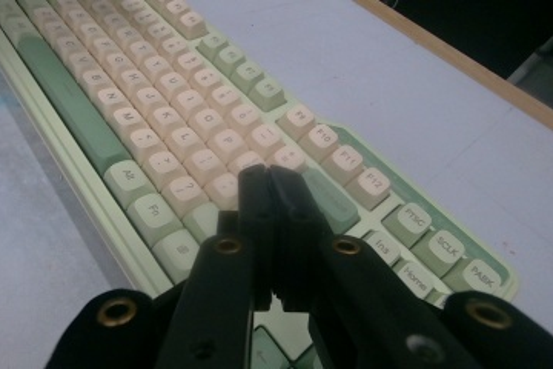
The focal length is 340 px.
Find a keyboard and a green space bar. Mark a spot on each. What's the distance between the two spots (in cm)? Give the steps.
Keyboard: pixel (158, 111), depth ≈ 18.9 cm
Green space bar: pixel (99, 143), depth ≈ 16.9 cm
Difference across the image ≈ 3.3 cm
Depth difference = 18.9 − 16.9 = 2.0 cm
Total distance = √(difference across the image² + depth difference²) = √(3.3² + 2.0²) = 3.9 cm
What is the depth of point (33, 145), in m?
0.195
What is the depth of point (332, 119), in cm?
26.5
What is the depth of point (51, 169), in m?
0.187
